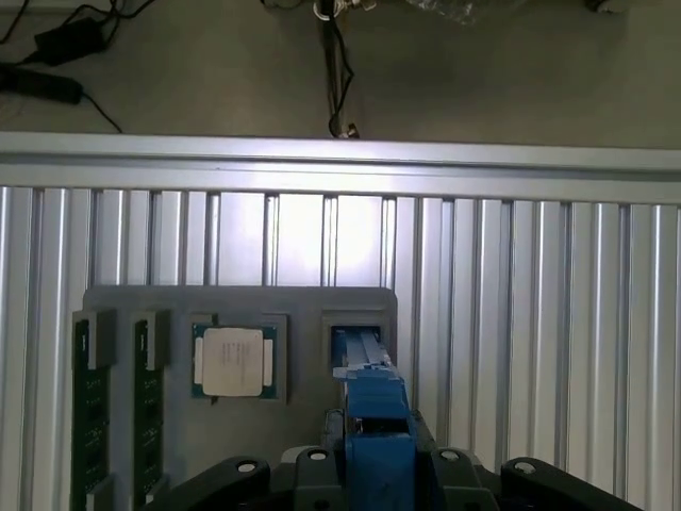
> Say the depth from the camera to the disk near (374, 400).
115 mm
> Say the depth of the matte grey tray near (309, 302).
272 mm
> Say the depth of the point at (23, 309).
279 mm
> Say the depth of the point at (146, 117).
1126 mm
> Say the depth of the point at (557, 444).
277 mm
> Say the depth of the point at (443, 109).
1135 mm
